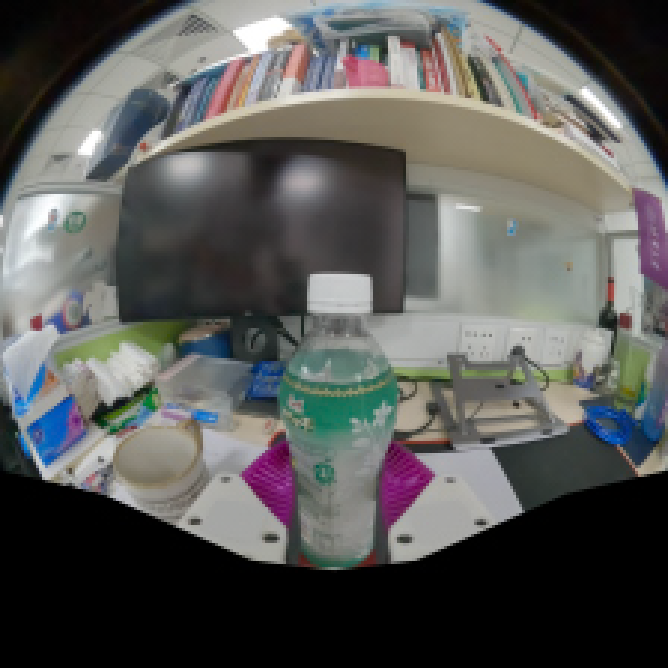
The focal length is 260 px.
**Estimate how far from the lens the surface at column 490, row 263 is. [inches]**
Around 19.4 in.

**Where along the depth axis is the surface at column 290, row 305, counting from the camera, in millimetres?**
442 mm or so.

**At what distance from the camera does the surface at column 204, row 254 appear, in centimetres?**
The camera is 39.3 cm from the surface at column 204, row 254.

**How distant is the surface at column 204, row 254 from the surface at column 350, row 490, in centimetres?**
Best guess: 42.1 cm.

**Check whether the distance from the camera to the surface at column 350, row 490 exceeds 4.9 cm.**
yep

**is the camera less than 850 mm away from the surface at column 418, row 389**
yep

